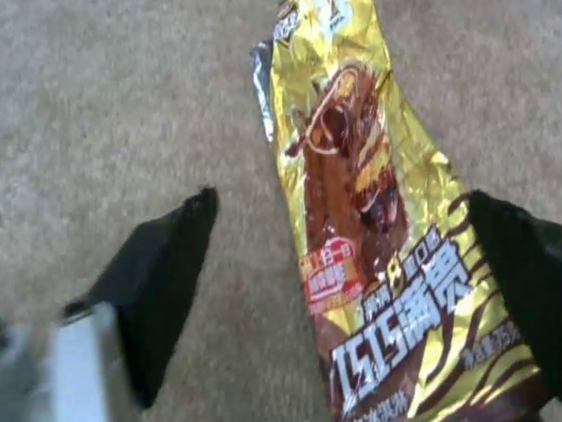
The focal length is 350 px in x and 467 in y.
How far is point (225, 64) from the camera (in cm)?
20.9
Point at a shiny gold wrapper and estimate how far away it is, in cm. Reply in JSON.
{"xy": [423, 351], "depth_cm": 12.1}
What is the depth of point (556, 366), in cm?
8.7
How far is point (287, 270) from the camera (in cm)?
15.1
